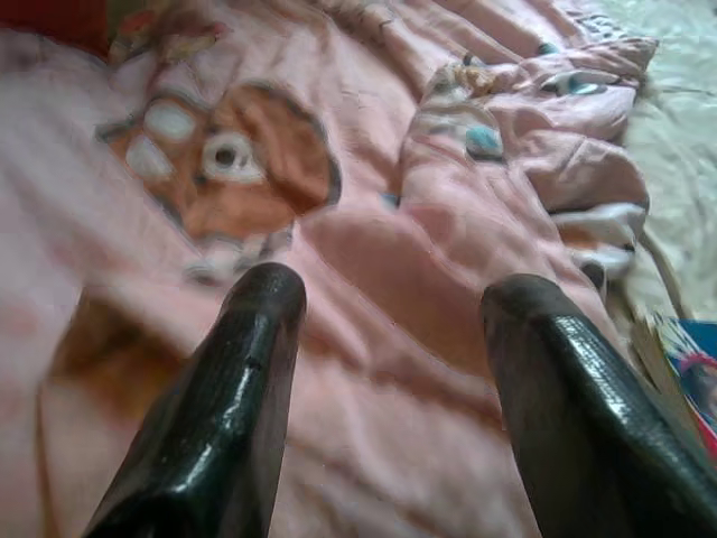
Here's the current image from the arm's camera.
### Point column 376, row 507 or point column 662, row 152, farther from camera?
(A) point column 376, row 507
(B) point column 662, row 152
B

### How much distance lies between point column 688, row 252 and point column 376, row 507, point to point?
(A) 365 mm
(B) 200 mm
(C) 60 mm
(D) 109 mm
A

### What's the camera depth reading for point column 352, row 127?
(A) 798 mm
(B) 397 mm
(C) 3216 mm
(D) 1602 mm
B

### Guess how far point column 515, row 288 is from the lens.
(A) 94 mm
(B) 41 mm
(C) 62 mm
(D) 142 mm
A

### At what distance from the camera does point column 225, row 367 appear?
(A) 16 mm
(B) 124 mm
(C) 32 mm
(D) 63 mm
D

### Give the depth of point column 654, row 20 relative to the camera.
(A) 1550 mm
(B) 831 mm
B

